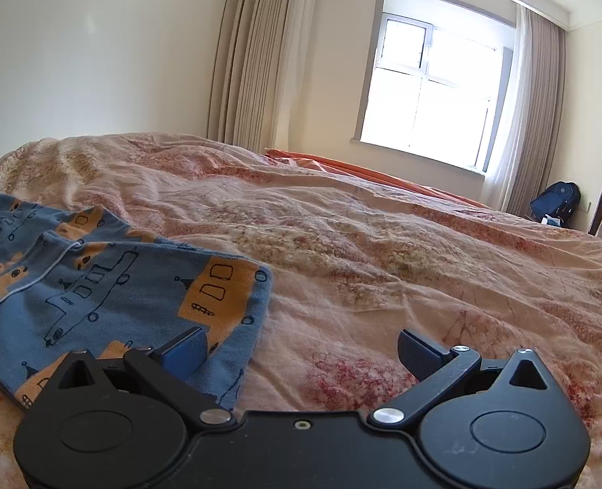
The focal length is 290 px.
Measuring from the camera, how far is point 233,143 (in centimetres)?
255.2

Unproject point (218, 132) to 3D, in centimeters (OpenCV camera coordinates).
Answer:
(-76.7, -106.0, 255.9)

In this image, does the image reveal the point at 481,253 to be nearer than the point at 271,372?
No

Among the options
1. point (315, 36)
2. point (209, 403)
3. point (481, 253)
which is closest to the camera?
point (209, 403)

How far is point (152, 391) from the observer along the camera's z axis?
0.211 ft

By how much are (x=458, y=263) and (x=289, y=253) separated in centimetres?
18.3

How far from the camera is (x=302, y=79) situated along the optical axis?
236.6cm

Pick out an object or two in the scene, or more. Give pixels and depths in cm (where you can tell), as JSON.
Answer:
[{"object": "pants", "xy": [113, 288], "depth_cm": 17.7}, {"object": "wrinkled pink floral bedspread", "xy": [378, 244], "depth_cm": 30.6}, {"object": "dark blue backpack", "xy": [556, 203]}, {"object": "bright window", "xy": [429, 94]}]

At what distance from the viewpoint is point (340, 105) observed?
7.886ft

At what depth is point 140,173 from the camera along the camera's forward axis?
384 millimetres

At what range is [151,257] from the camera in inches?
7.87

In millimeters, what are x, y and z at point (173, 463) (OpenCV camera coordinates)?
(-23, 39, 38)

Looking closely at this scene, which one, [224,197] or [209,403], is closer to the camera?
[209,403]

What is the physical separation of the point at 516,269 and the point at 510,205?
2472 millimetres

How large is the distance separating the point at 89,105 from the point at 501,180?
10.269 feet

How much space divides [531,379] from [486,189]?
2.830 metres

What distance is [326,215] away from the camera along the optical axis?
390 millimetres

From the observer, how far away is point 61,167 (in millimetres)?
344
